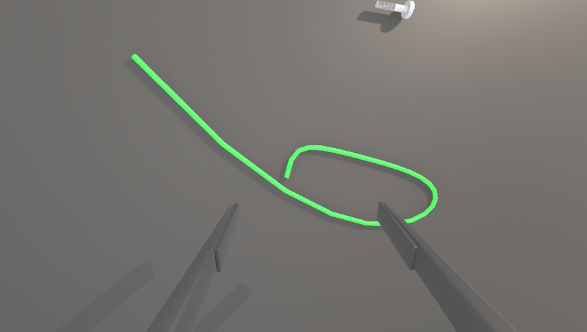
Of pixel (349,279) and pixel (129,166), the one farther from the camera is pixel (349,279).
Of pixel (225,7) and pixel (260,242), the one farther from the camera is pixel (260,242).
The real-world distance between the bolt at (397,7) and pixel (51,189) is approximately 0.23 meters.
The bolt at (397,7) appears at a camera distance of 0.16 meters.
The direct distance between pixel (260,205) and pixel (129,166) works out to 0.08 meters.
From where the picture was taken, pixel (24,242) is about 0.15 meters away.
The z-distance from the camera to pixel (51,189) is 0.15 meters.
